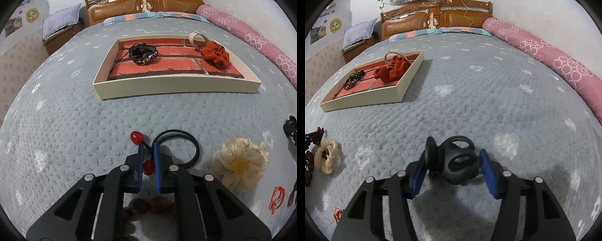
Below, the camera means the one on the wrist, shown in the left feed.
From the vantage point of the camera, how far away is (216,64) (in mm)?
208

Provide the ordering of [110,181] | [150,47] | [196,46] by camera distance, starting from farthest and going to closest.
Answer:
[196,46], [150,47], [110,181]

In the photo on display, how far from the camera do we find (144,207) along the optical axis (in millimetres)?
82

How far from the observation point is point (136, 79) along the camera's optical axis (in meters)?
0.148

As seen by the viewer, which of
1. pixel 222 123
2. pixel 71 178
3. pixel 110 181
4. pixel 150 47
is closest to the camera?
pixel 110 181

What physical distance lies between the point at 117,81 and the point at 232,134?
17.7cm

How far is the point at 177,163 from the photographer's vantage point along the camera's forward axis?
11.6 centimetres

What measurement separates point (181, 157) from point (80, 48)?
1.921 ft

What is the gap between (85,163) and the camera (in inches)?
4.67

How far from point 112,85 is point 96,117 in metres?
0.053

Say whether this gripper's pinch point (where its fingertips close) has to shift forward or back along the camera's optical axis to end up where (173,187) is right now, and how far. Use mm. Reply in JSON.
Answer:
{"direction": "back", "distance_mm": 67}

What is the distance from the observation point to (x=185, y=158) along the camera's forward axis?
119mm

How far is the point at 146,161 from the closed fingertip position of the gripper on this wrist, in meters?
0.020

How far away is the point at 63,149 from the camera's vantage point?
0.127m

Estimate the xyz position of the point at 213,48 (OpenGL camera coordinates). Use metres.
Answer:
(0.166, 0.176, -0.216)

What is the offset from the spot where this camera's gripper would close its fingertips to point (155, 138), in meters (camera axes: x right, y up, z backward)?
(0.009, 0.011, -0.004)

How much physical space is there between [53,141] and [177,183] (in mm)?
183

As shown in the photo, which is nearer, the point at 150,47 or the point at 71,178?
the point at 71,178

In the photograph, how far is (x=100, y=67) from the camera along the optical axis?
17.6 cm

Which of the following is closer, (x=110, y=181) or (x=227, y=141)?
(x=110, y=181)

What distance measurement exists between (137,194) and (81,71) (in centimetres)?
30.1

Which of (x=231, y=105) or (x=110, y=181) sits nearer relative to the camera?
(x=110, y=181)

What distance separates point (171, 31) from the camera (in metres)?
0.431

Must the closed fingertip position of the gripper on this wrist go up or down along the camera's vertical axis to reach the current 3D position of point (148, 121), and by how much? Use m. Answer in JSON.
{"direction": "up", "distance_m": 0.030}

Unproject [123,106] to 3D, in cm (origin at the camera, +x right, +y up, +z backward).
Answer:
(-3.6, 1.7, -16.7)

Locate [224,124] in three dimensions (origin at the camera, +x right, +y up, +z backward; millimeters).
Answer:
(108, -9, -138)

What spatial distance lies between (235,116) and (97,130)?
0.679ft
